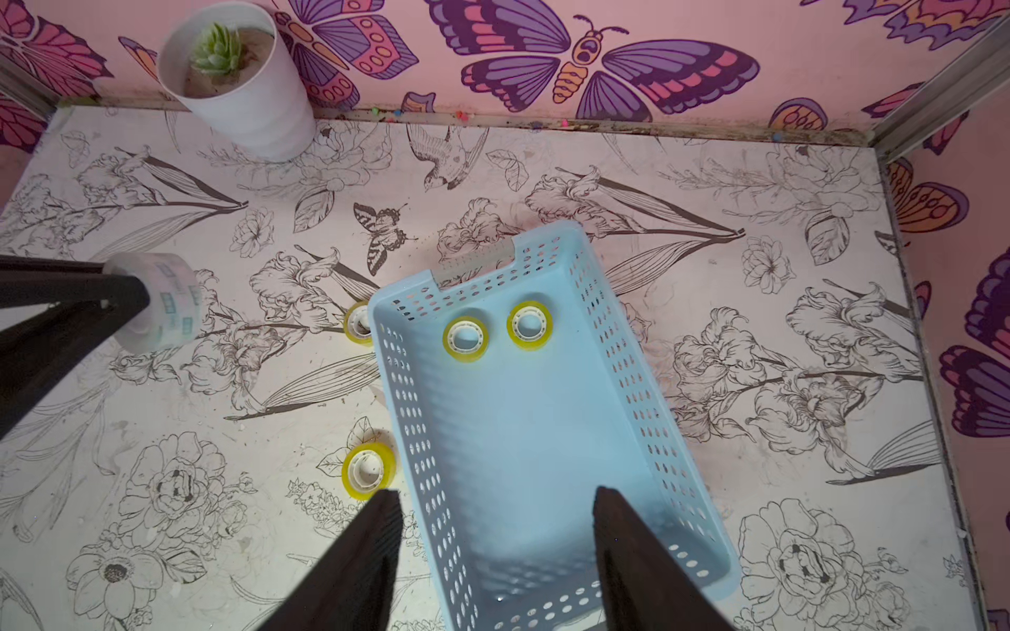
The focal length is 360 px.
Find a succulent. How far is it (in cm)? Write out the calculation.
Location: (219, 47)
Edges: (211, 75), (226, 28)
Size in pixels = √((226 − 211)² + (75 − 28)²) = 49 px
True size ≈ 5.1 cm
Distance from the camera = focal length × true size / size in pixels = 360 × 5.1 / 49 = 37.5 cm
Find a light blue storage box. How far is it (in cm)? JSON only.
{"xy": [521, 428], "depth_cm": 36.1}
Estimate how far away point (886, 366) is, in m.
0.36
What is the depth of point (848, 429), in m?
0.35
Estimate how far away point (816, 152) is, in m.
0.43
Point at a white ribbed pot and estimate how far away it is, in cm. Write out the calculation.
Location: (261, 114)
Edges: (210, 125), (281, 39)
Size in pixels = √((281 − 210)² + (125 − 39)²) = 112 px
True size ≈ 11.6 cm
Distance from the camera = focal length × true size / size in pixels = 360 × 11.6 / 112 = 37.3 cm
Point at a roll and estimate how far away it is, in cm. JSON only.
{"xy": [166, 325], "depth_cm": 18.6}
